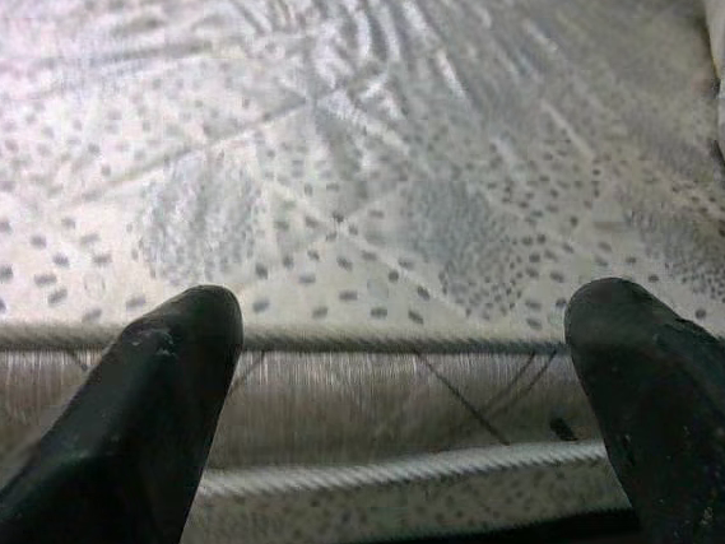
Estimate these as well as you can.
measured depth of pixel x=479, y=232: 12 in
pixel x=640, y=452 depth value: 3 in
nearer item, pixel x=446, y=26 vs pixel x=431, y=296: pixel x=431, y=296
pixel x=723, y=288 distance from lens: 12 in
closer to viewer pixel x=231, y=19 vs pixel x=353, y=497: pixel x=353, y=497
range pixel x=431, y=296 to pixel x=353, y=497: 5 in
est. distance pixel x=640, y=452 to pixel x=446, y=26: 21 in
